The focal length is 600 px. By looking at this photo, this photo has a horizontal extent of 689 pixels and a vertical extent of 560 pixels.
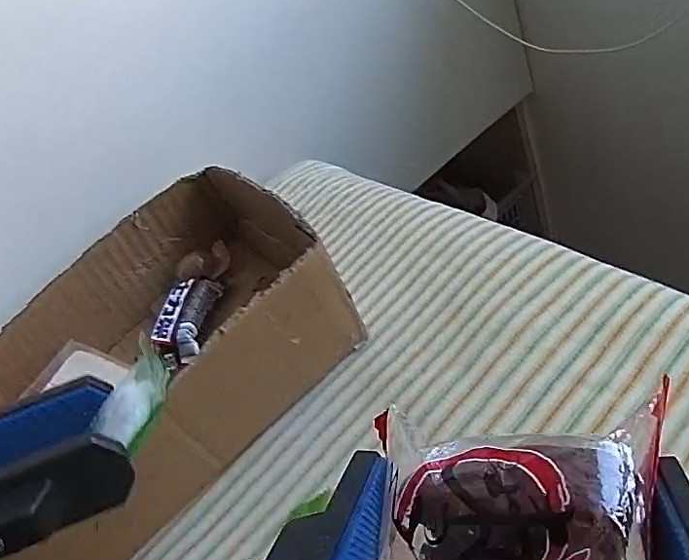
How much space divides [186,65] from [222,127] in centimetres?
6.0

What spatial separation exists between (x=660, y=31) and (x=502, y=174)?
31.8cm

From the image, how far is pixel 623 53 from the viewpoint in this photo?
528mm

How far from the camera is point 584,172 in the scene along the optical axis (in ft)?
2.231

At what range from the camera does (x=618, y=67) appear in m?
0.544

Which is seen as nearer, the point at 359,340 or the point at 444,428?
the point at 444,428

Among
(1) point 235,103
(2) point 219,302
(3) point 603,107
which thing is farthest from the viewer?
(3) point 603,107

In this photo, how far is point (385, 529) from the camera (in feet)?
0.354

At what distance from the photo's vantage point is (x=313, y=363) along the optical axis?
28.2cm

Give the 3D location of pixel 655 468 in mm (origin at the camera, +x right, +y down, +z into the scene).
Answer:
(54, 34, 92)

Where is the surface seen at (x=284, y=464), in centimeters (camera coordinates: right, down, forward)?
(-3.0, 8.2, 26.4)

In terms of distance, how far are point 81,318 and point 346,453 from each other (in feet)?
0.713

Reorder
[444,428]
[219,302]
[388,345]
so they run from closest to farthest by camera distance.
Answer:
[444,428] < [388,345] < [219,302]

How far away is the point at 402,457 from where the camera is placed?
11.4 centimetres

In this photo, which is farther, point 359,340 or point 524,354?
point 359,340

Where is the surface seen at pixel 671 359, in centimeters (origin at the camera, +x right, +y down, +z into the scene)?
(13.2, 3.2, 21.6)

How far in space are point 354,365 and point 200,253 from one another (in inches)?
5.78

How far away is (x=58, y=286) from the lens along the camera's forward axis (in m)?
0.359

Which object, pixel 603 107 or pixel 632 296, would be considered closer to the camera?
pixel 632 296

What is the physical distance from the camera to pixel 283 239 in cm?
33.0

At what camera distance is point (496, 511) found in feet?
0.312

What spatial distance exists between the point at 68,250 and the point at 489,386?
1.053ft

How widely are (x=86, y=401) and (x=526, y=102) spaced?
25.91 inches
